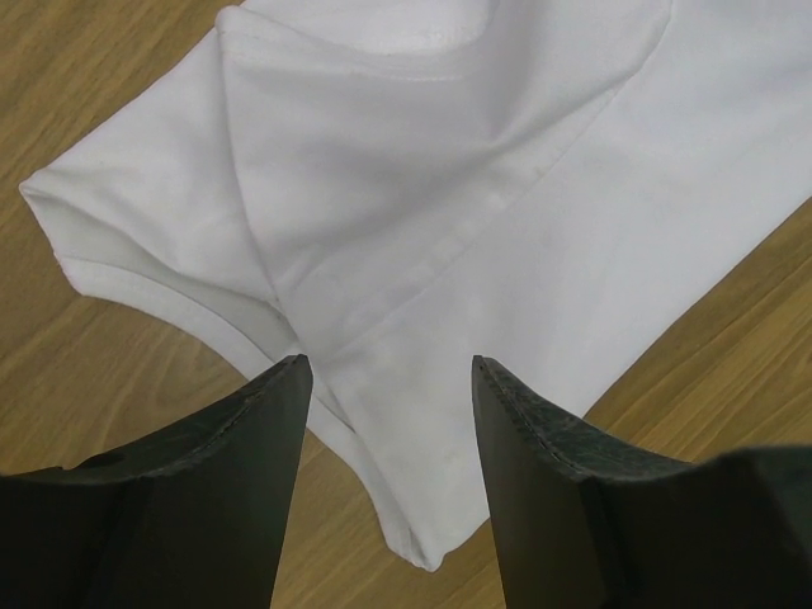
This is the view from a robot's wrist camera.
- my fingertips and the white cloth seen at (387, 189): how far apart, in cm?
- 8.2 centimetres
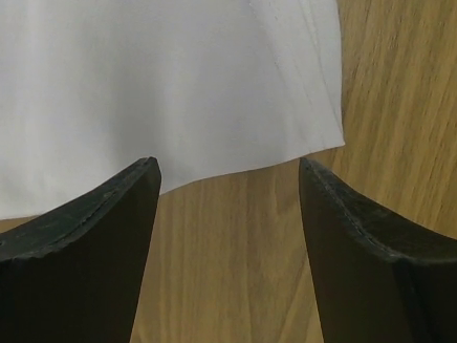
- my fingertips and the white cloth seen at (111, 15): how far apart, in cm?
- 7.1 centimetres
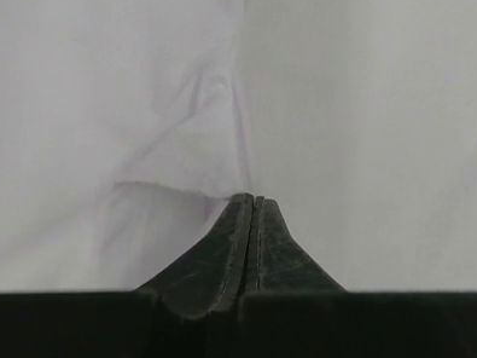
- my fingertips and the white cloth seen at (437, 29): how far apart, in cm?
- 11.4 centimetres
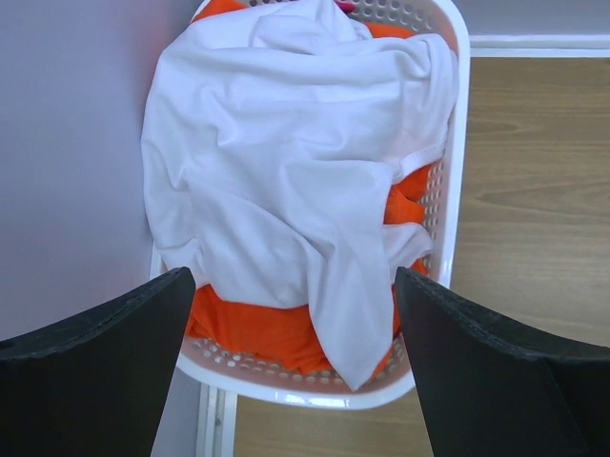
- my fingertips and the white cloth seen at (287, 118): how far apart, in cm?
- 14.1 centimetres
